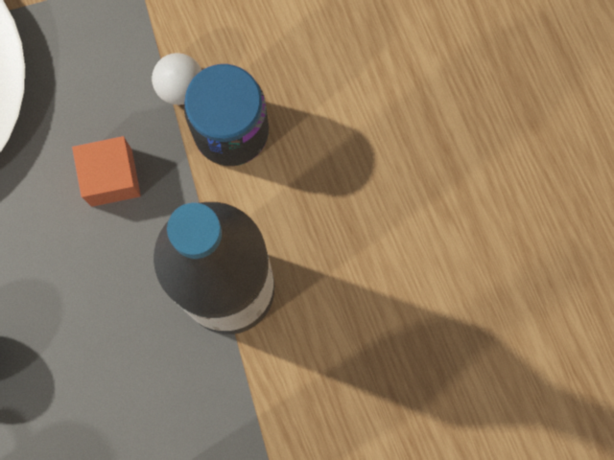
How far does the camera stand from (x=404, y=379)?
0.941 m

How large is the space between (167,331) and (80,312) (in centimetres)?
7.4

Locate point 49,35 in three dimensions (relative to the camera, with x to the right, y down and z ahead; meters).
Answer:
(-0.222, -0.167, 0.989)

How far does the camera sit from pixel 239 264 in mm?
734

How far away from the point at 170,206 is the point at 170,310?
0.088m

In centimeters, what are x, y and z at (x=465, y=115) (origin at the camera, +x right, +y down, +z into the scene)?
(13.5, -9.8, 97.7)

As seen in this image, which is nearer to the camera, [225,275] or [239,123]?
[225,275]

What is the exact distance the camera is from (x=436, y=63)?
985 millimetres

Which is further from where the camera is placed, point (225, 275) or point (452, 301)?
point (452, 301)

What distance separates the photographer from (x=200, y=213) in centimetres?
65.7

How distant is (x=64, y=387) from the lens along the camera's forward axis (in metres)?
0.939

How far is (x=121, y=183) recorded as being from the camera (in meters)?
0.924

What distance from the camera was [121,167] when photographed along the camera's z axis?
0.926m

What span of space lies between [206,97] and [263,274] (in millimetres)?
182

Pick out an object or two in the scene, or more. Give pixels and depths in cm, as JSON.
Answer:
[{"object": "bottle", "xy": [215, 266], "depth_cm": 71.5}, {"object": "block", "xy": [106, 172], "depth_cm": 92.5}]

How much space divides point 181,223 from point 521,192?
40.1 centimetres

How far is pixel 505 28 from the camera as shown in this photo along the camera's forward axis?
990 millimetres

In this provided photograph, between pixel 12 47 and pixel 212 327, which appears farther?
pixel 12 47
